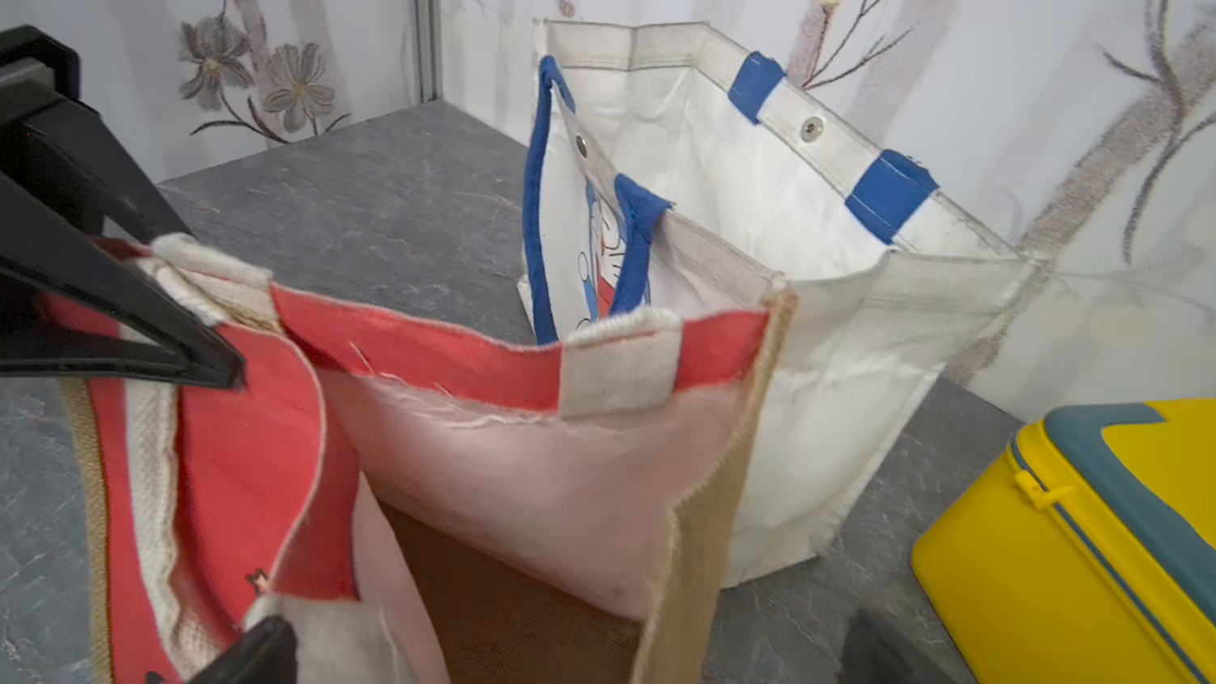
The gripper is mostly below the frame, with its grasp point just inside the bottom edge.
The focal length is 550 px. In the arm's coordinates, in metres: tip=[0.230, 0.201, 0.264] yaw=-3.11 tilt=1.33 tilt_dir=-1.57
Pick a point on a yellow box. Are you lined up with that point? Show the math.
Yellow box: at (1122, 568)
Going straight down, the gripper lands: below the image
Gap right in the image ≈ 0.287 m
Gap up in the image ≈ 0.099 m
Image right, in the arm's axes = (cos(yaw), sin(yaw)) = (cos(-3.11), sin(-3.11)) = (-1.000, -0.032)
Image up, in the arm's axes = (-sin(yaw), cos(yaw)) = (0.032, -1.000)
Move = gap right · image right + gap up · image up = 0.287 · (-1.000, -0.032) + 0.099 · (0.032, -1.000) = (-0.284, -0.108) m
Target = tip + move = (0.230, 0.201) + (-0.284, -0.108) = (-0.054, 0.093) m
Length of the move = √((-0.284)² + (-0.108)²) = 0.304 m
Lined up (within 0.02 m)? 0.304 ≥ 0.02, so no
